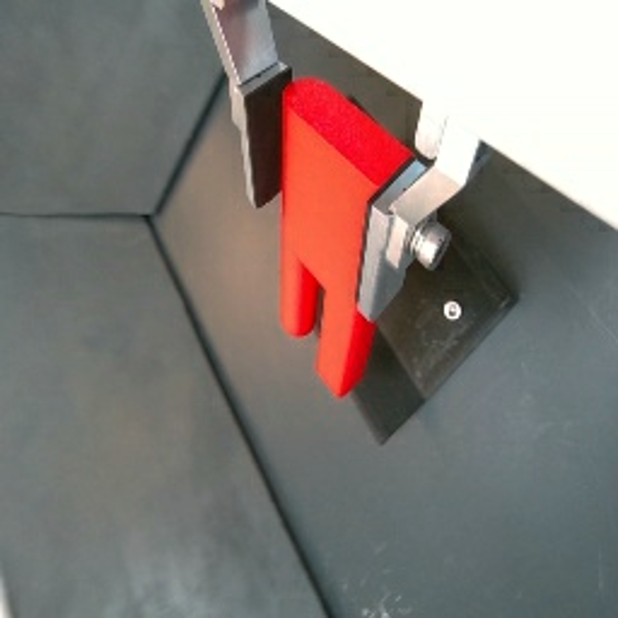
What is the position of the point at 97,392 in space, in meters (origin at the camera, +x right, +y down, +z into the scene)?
(-0.192, 0.059, 0.351)

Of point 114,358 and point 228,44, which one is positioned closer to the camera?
point 228,44

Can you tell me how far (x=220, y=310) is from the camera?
0.370 metres

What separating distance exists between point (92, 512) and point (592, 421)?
366 mm

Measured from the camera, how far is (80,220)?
1.378 ft

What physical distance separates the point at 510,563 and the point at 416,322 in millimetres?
128

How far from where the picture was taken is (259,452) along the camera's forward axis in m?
0.346

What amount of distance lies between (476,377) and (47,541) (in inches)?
13.66

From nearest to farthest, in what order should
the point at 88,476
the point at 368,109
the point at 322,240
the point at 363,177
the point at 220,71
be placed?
the point at 363,177 → the point at 322,240 → the point at 368,109 → the point at 88,476 → the point at 220,71

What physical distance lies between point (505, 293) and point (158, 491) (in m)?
0.292

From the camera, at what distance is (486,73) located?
62mm

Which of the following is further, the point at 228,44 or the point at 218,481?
the point at 218,481

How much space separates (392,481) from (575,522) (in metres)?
0.111

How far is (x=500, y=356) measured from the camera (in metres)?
0.239

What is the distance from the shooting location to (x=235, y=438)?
0.343 m

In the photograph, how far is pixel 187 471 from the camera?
33.0 cm

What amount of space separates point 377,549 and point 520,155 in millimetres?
272

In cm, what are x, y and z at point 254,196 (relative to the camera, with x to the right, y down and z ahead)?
(-1.9, -3.3, 14.8)

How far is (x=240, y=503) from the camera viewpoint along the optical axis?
323 mm

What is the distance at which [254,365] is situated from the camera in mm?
348

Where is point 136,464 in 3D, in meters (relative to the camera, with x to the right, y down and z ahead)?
(-0.146, 0.103, 0.330)

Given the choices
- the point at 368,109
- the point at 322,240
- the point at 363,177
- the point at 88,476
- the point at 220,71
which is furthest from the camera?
the point at 220,71

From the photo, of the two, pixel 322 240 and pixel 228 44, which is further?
pixel 322 240
